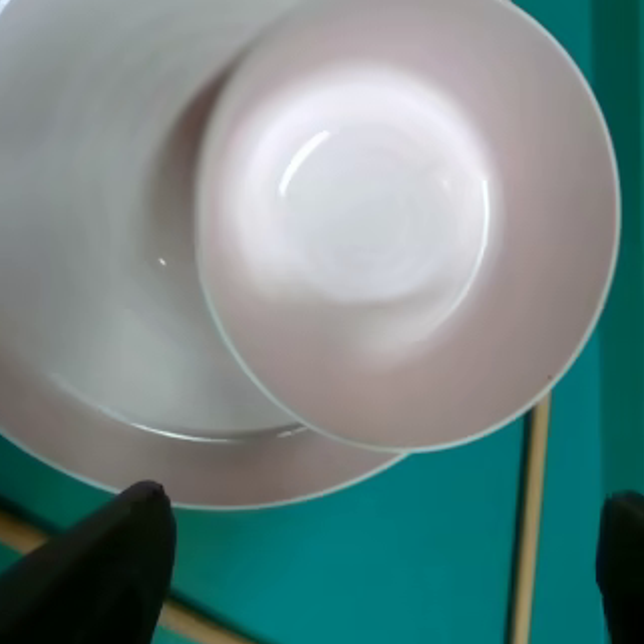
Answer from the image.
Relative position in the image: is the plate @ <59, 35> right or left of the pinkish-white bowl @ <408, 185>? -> Left.
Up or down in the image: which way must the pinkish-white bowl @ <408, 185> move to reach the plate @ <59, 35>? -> Up.
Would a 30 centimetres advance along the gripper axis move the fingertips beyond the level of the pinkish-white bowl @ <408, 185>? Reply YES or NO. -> YES.
